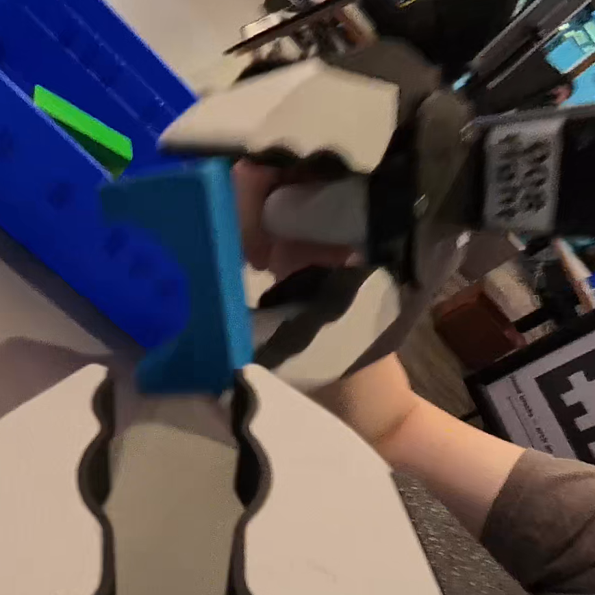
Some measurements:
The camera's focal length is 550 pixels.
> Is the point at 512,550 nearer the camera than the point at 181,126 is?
No.
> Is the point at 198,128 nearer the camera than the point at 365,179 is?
Yes.
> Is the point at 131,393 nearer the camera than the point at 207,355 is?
No.
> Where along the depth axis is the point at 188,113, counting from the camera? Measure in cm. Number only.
15.5
